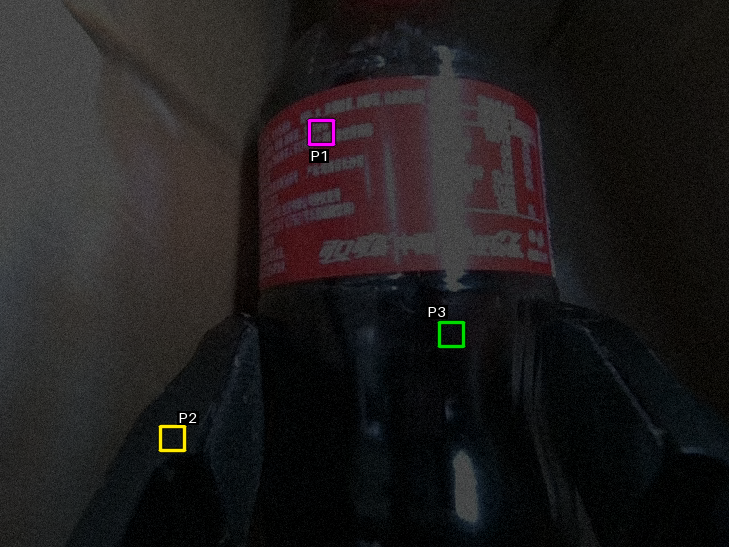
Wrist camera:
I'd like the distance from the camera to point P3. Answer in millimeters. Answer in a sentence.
The camera is 74 millimeters from point P3.
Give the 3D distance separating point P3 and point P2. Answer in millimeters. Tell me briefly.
Roughly 44 millimeters in a straight line.
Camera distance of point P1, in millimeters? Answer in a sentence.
I'd say 81 millimeters.
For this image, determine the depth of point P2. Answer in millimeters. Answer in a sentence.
That's 61 millimeters.
